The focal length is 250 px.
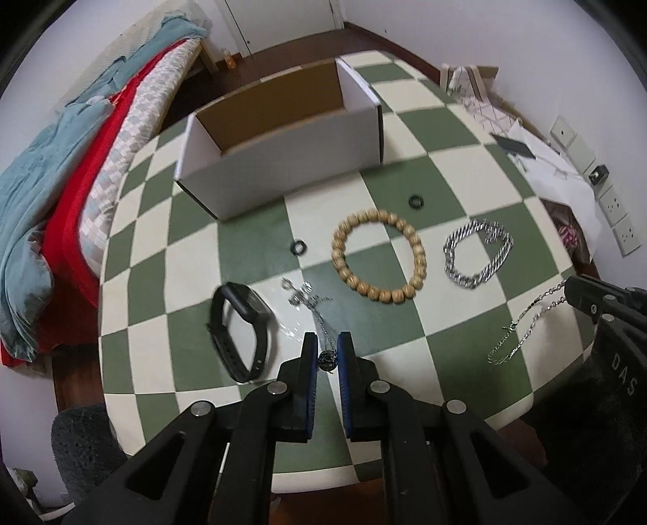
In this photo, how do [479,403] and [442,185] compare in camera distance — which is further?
[442,185]

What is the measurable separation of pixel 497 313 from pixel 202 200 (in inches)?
10.63

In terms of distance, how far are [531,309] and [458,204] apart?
11.2 centimetres

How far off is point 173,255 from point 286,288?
0.471 feet

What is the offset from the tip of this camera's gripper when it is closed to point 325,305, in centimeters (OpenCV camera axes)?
(0.0, -1.1, 5.6)

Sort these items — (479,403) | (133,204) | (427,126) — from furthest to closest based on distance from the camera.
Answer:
(133,204), (427,126), (479,403)

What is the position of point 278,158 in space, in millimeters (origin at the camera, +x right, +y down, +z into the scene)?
(-39, -96, 186)

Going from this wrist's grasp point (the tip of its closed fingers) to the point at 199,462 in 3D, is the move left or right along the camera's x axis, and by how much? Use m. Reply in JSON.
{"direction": "left", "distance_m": 0.031}

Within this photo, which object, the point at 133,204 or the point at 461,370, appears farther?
the point at 133,204

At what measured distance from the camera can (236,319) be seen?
0.197 m

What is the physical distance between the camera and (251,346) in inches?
7.38

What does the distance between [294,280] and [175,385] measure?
6.12 inches

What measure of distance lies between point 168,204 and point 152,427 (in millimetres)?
269

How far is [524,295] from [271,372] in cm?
21.4

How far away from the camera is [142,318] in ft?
0.719

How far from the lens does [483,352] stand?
151 millimetres

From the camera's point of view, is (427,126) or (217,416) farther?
(427,126)

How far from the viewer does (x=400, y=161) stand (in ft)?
0.714

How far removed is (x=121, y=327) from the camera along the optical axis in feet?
0.731

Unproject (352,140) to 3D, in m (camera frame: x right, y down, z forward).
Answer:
(0.022, -0.112, 0.186)

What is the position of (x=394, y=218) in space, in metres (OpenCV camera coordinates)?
(0.056, -0.045, 0.192)

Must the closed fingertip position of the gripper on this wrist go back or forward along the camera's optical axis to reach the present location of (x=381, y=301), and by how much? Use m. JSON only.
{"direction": "forward", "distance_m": 0.046}

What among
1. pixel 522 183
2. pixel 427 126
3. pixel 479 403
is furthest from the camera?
pixel 427 126

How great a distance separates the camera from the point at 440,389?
0.150m

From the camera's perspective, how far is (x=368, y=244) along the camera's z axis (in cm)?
19.6

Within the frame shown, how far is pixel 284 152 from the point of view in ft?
0.594

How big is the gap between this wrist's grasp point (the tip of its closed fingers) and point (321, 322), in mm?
53
